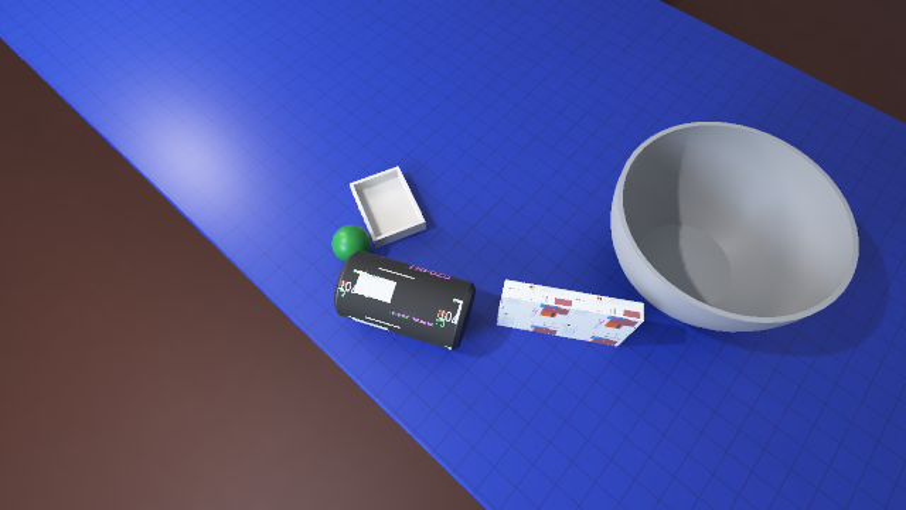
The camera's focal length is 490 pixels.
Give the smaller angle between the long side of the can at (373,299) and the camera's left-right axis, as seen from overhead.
18°

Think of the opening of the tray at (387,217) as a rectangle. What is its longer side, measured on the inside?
7 centimetres

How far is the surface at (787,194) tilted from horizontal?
75°

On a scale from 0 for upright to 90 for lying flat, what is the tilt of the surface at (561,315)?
0°

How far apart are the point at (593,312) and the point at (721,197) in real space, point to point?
22 centimetres

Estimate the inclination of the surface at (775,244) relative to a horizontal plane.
60°

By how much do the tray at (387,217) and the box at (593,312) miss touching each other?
12 centimetres

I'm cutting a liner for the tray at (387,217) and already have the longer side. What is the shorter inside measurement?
5 centimetres

